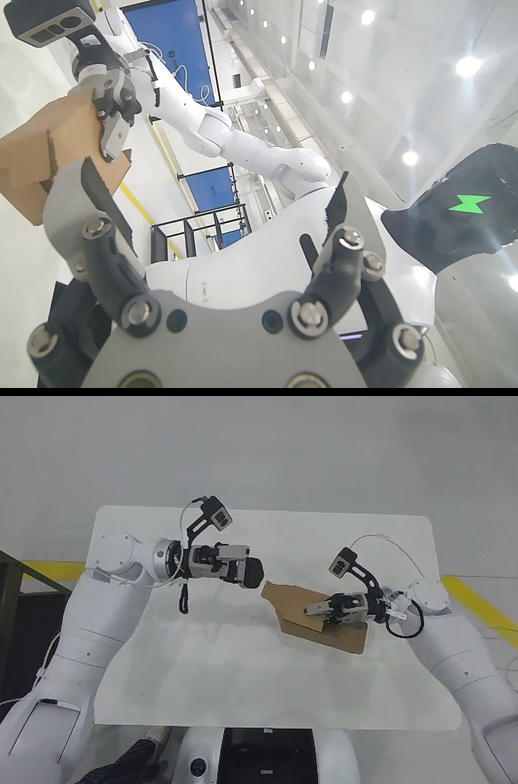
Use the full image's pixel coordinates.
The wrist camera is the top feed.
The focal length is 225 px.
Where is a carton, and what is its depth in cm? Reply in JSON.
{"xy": [26, 156], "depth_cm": 16.4}
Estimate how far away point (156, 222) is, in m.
2.626
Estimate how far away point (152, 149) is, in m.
3.110
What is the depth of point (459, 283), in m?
3.002
